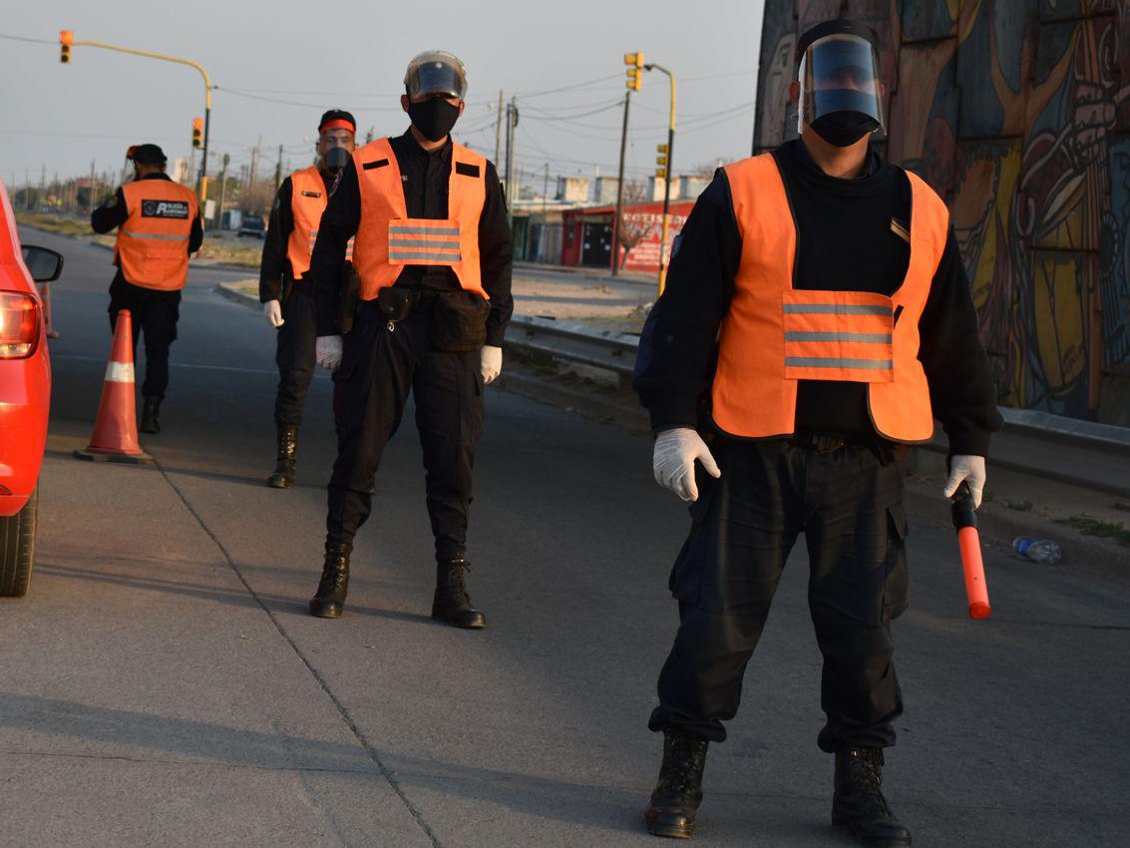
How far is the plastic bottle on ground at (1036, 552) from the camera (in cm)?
867.2
